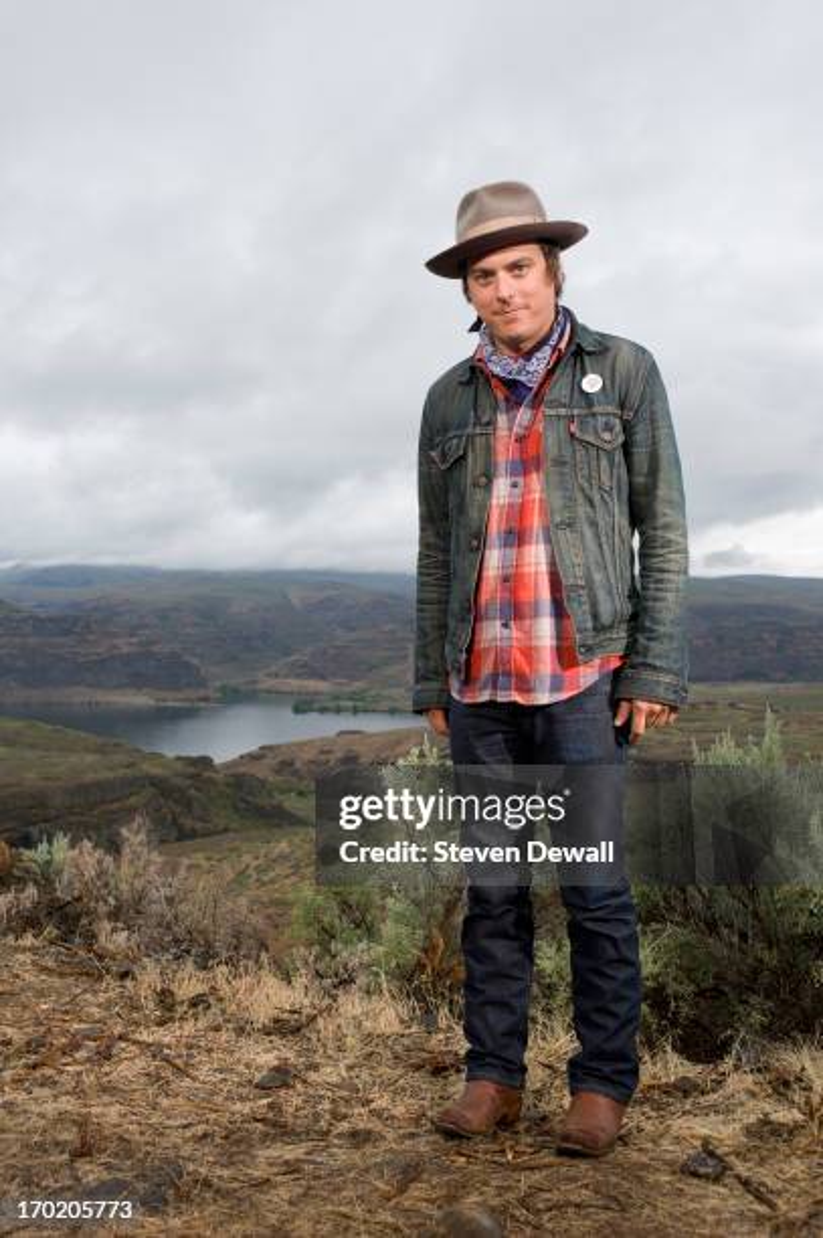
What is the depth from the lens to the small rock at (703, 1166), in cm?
276.4
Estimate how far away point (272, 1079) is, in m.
3.670
